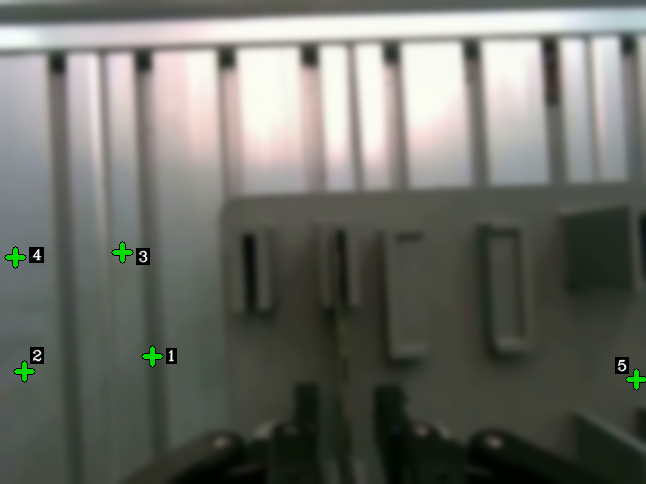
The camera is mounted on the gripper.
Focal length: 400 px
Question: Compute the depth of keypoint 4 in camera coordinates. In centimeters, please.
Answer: 18.6

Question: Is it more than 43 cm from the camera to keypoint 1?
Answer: no

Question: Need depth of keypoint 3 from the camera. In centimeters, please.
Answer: 18.8

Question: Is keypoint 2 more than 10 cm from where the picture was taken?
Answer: yes

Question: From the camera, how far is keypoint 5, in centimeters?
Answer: 18.7

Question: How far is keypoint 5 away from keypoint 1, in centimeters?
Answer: 22.9

